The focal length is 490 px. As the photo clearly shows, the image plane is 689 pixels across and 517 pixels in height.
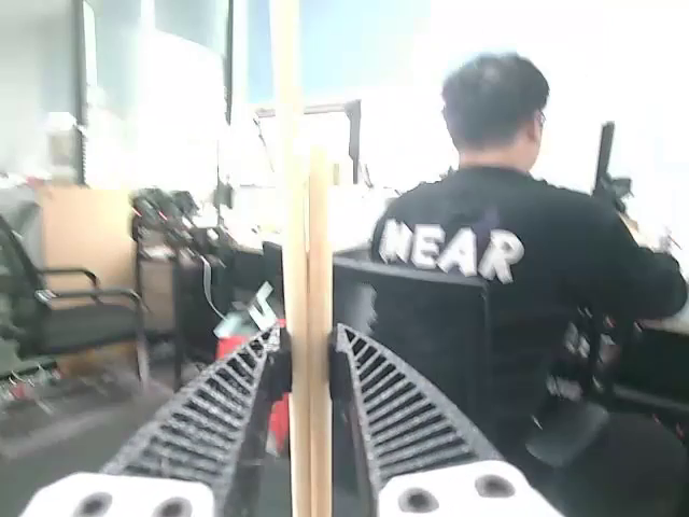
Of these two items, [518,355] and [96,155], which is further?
[96,155]

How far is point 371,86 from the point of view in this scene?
238.8 centimetres

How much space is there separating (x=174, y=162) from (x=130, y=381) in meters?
1.118

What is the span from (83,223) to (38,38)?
99.5 cm

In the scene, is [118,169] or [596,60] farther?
[118,169]

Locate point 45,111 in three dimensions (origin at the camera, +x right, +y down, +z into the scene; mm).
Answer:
(-1324, -634, 2221)

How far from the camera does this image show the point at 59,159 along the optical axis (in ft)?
7.334

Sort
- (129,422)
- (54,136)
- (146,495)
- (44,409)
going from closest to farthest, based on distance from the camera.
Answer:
(146,495) → (129,422) → (44,409) → (54,136)

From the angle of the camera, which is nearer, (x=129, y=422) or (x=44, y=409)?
(x=129, y=422)

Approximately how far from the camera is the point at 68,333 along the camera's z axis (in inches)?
62.23

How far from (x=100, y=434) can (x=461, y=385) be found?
514 mm

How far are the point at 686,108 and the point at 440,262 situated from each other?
1.366 meters

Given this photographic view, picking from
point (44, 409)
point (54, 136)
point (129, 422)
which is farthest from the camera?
point (54, 136)

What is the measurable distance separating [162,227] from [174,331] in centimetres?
42.8

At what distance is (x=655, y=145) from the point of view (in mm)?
1654

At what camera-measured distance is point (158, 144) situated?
8.119ft

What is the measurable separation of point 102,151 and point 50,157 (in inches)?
8.80

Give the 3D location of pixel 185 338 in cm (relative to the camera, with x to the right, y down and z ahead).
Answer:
(-63.5, 36.2, 203.7)

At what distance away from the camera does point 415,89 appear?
7.362 ft

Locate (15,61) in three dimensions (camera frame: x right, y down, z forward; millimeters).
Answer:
(-1424, -837, 2155)

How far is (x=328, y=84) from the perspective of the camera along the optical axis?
8.336 ft

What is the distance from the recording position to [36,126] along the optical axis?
218.4cm

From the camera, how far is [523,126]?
77.7cm
